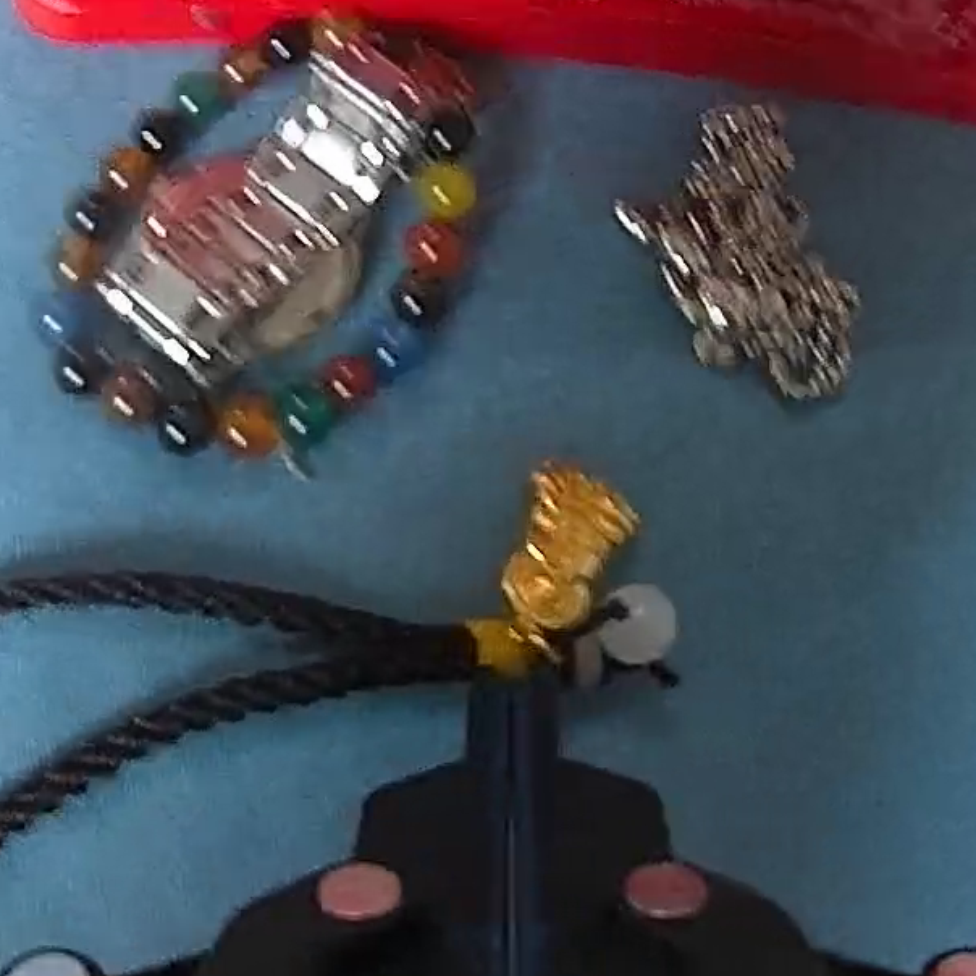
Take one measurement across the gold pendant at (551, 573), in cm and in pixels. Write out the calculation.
Real span ≈ 1.4 cm
Edges: (508, 557), (602, 592)
Apparent span = √((602 − 508)² + (592 − 557)²) = 100 px
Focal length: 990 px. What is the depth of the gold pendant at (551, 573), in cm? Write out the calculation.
Depth = focal length × real span / apparent span = 990 × 1.4 / 100 = 13.9 cm
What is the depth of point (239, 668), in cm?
12.1
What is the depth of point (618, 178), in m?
0.156
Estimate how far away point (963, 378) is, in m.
0.170
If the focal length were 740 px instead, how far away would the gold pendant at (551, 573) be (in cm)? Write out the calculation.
Depth = focal length × real span / apparent span = 740 × 1.4 / 100 = 10.4 cm
